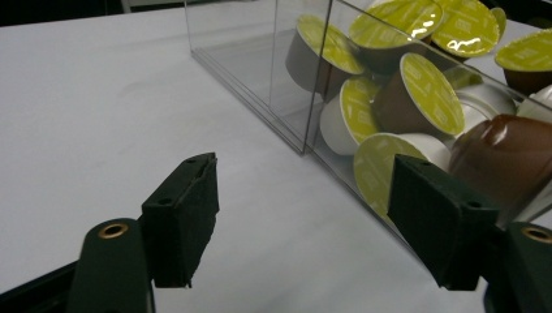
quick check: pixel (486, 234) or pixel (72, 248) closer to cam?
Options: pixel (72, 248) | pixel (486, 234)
pixel (486, 234)
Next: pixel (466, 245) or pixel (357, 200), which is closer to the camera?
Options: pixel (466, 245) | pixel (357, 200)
pixel (466, 245)
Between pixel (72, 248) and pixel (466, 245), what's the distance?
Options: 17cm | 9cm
17cm
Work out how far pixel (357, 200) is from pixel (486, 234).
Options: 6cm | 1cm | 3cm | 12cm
12cm
